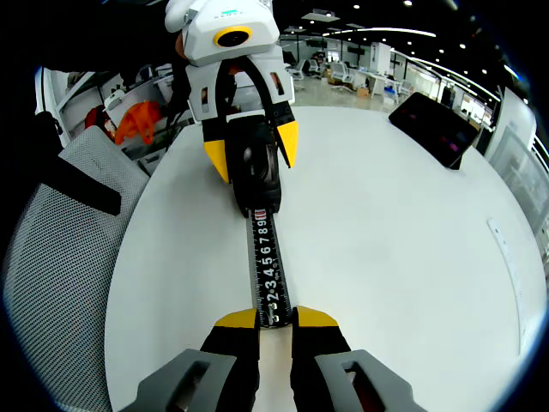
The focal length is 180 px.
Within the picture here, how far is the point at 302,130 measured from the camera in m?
0.32

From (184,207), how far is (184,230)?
3.9 centimetres

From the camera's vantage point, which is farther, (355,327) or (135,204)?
(135,204)

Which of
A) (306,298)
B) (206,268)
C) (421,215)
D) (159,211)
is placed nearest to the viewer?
(306,298)

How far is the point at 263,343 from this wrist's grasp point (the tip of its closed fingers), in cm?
3.6

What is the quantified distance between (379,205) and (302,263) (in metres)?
0.12

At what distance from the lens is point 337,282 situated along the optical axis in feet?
0.46

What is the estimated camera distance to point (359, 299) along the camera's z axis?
0.13 metres

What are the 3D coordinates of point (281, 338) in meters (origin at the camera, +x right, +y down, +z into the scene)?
(0.004, 0.088, 0.114)

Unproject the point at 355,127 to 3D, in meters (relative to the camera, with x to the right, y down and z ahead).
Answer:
(0.170, -0.197, 0.330)

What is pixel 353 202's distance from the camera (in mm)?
195

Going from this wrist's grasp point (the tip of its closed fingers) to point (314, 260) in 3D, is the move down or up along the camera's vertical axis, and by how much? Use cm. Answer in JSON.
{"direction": "up", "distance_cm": 2.5}

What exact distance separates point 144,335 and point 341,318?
0.17 meters

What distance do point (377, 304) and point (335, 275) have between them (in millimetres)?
45

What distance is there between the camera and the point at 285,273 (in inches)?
5.86

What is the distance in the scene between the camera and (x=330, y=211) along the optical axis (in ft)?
0.62

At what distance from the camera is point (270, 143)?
0.15 meters

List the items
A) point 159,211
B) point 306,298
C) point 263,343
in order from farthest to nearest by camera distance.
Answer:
point 159,211 > point 306,298 > point 263,343

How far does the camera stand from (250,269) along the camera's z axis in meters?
0.15

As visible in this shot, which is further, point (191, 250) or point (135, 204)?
point (135, 204)

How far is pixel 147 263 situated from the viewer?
0.16 m

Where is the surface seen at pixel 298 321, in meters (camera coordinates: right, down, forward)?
(0.012, 0.055, 0.087)

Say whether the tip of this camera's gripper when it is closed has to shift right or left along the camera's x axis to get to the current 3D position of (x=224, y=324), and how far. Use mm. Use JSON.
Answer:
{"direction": "left", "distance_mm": 30}

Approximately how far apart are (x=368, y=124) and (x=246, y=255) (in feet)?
1.30

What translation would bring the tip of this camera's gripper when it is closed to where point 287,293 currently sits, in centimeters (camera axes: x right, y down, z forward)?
(0.4, -0.7, 0.0)

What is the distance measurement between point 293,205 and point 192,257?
0.389 ft

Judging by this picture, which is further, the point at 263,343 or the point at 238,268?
the point at 238,268
